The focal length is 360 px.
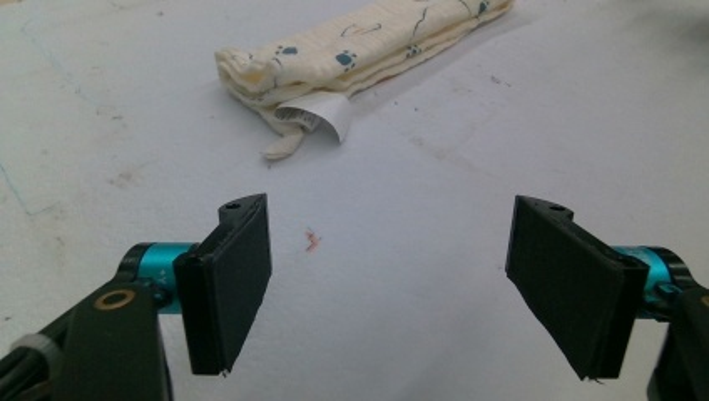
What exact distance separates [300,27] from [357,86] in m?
0.112

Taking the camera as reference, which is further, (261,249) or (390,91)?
(390,91)

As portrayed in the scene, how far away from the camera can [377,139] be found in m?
0.217

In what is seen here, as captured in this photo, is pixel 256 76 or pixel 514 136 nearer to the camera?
pixel 256 76

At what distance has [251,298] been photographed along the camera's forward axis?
8.5 cm

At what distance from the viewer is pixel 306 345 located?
0.442 feet

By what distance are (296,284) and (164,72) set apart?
19.7 centimetres

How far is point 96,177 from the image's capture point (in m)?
0.185

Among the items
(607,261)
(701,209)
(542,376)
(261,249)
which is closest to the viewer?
(607,261)

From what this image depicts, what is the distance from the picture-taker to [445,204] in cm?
18.5

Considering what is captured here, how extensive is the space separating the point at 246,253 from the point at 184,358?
67mm

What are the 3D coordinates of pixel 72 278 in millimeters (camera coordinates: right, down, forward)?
(-115, 32, 147)

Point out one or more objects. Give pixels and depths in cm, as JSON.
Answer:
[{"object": "white tag", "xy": [315, 116], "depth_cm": 21.3}]

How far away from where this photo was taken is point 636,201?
19.5 cm

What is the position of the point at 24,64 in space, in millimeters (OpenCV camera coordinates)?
(-231, -95, 253)

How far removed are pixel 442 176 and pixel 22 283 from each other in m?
0.196

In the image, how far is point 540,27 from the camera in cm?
35.0

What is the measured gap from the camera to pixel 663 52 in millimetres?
323
